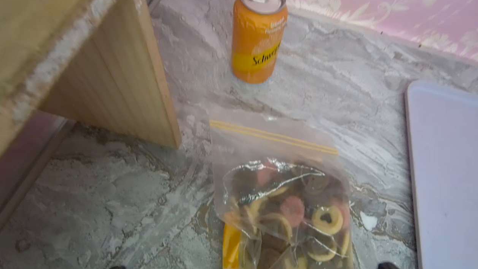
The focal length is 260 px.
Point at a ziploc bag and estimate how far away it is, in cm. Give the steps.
Pixel: (282, 188)
Edges: (225, 228), (349, 219)
Size in pixels = √((349 - 225)² + (228 - 219)²) = 124 px
True size ≈ 12.8 cm
Depth = focal length · true size / size in pixels = 260 · 12.8 / 124 = 26.8 cm
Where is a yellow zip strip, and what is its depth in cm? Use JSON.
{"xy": [213, 124], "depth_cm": 33.9}
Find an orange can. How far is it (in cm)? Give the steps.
Pixel: (259, 10)
Edges: (232, 31), (283, 33)
Size in pixels = √((283 - 232)² + (33 - 31)²) = 51 px
True size ≈ 6.0 cm
Depth = focal length · true size / size in pixels = 260 · 6.0 / 51 = 30.6 cm
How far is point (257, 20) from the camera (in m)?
0.28
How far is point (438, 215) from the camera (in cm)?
31.4
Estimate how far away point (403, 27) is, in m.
0.47
